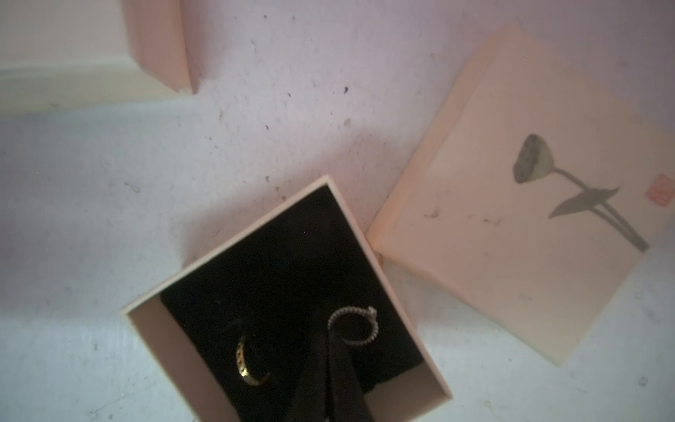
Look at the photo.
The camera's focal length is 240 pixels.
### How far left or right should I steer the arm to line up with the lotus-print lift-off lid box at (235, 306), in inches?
1.6 in left

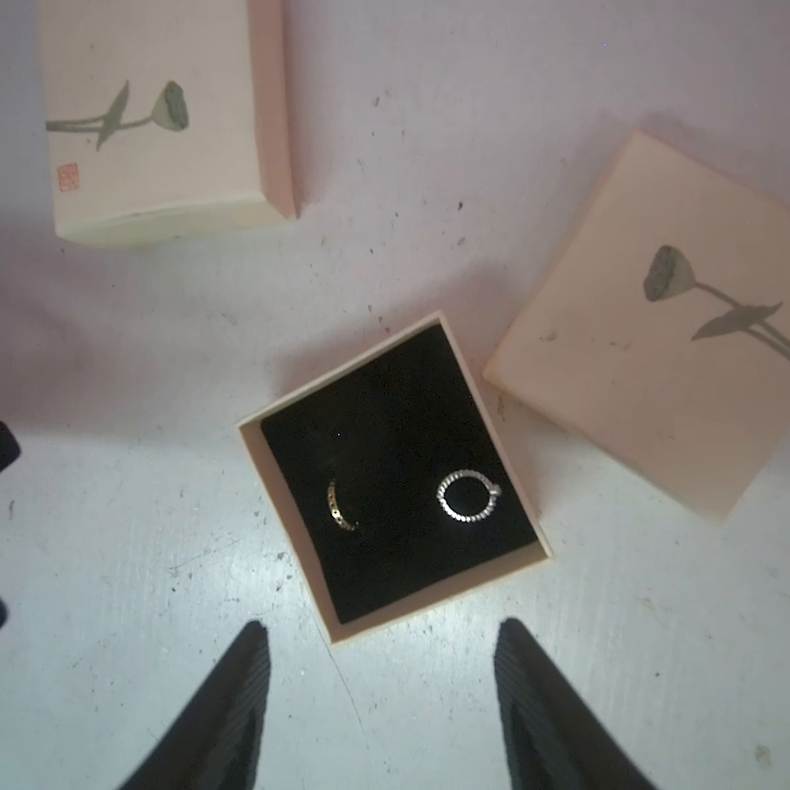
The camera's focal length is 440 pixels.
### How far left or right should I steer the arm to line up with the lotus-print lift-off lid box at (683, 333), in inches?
3.9 in right

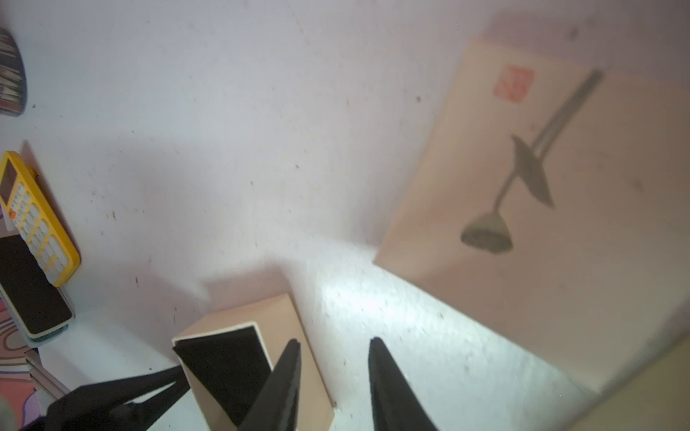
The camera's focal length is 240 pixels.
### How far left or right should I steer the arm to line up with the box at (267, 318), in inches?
1.6 in left

